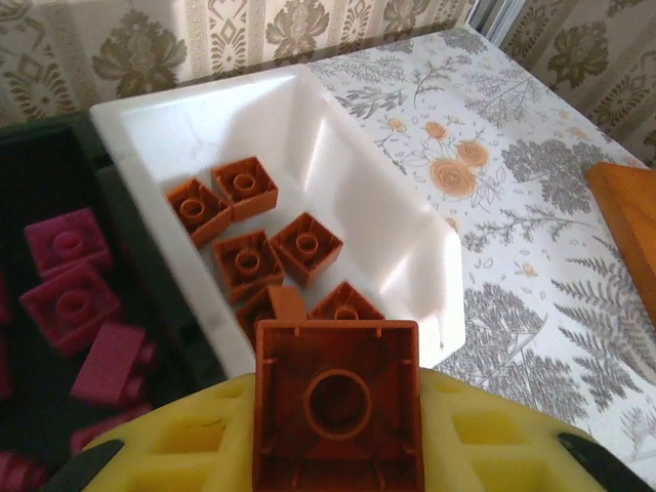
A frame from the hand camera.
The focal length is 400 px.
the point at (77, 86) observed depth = 27.9 cm.
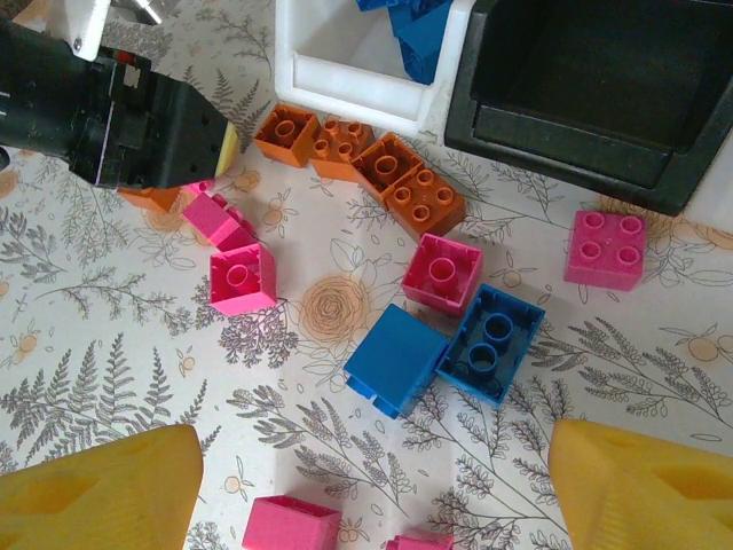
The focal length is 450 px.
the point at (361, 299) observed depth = 25.1 cm.
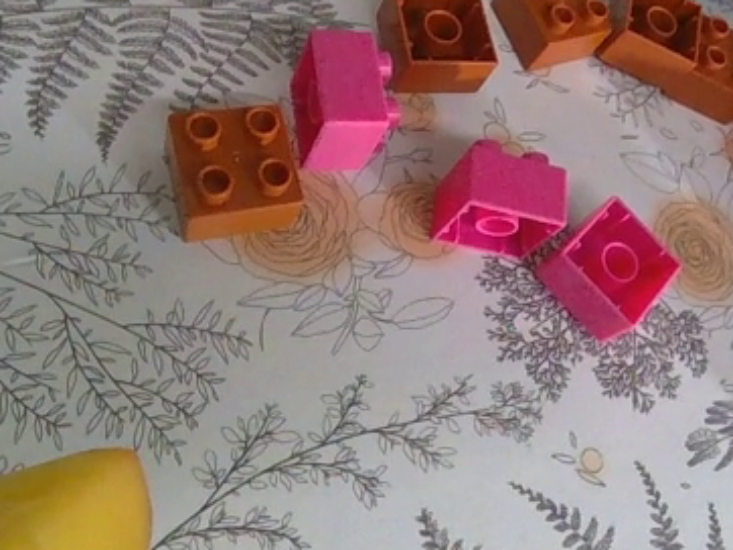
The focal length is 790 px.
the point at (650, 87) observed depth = 29.6 cm.
